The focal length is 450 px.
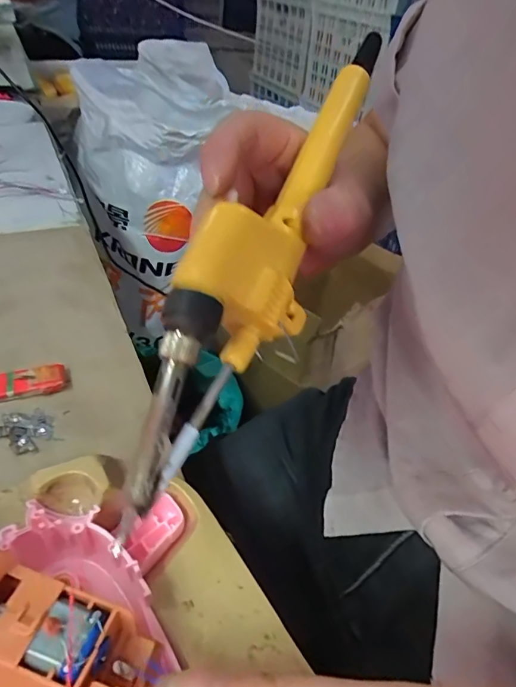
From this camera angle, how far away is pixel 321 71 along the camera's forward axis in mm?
2214

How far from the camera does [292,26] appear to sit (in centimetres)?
220.6

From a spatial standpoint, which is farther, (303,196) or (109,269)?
(109,269)

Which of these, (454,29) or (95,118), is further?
(95,118)

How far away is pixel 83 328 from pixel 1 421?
101 millimetres

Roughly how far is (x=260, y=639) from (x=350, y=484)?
12.4 centimetres

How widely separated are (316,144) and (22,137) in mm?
634

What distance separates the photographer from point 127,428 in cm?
28.3

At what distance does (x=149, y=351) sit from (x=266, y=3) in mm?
2098

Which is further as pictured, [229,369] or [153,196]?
[153,196]

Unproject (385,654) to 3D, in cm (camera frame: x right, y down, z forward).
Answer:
(6.7, 16.4, 24.0)

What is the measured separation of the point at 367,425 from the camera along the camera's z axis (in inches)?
11.54

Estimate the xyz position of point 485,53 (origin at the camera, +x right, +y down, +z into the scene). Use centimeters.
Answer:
(10.4, -13.3, 20.8)

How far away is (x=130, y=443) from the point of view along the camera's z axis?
278mm

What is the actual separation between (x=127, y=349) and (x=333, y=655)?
0.826 feet

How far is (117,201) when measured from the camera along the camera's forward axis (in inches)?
28.85

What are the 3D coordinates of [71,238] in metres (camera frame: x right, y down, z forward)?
(-0.191, -0.107, 0.464)

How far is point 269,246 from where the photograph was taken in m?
0.162

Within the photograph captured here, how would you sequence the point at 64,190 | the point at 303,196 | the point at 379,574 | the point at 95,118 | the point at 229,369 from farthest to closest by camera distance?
the point at 95,118
the point at 64,190
the point at 379,574
the point at 303,196
the point at 229,369

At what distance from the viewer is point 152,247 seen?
2.484 feet

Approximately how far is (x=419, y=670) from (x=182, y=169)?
0.687 m

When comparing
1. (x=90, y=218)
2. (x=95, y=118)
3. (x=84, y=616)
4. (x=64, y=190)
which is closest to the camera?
(x=84, y=616)

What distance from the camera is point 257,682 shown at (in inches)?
4.72
